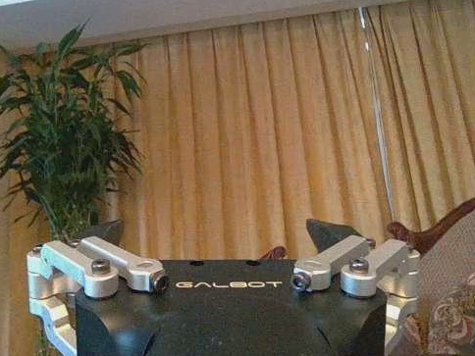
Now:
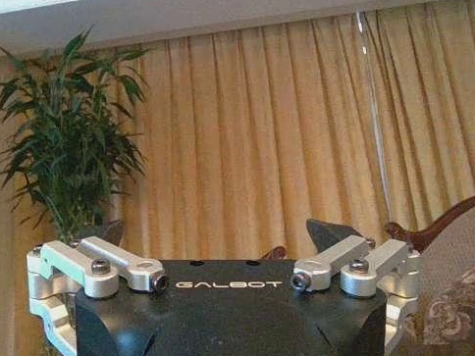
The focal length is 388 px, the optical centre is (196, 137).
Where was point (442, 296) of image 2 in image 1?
[447, 299]
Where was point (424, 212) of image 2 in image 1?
[428, 212]
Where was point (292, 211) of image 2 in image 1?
[293, 210]
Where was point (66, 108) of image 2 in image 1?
[61, 104]
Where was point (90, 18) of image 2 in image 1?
[87, 12]
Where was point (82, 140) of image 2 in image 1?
[78, 137]
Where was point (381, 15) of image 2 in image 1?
[384, 10]
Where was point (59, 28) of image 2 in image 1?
[55, 23]
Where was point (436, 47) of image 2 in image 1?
[440, 43]
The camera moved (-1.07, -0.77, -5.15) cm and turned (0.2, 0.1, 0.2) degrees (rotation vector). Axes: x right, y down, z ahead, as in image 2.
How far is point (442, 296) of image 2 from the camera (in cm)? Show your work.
Match in image 1: (447, 299)
Lens distortion: small
With the camera's turn undone = (447, 299) rotated by (-0.2, -0.1, -0.2) degrees = (447, 300)
Parallax in x = 447 - 442 = 5 px, too small to triangulate
Depth by eye ≈ 157.6 cm
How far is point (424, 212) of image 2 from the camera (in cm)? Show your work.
Match in image 1: (428, 212)
Lens distortion: small
With the camera's turn undone = (428, 212) rotated by (-0.2, -0.1, -0.2) degrees = (428, 213)
Parallax in x = 428 - 424 = 4 px, too small to triangulate
Depth by eye ≈ 233.8 cm
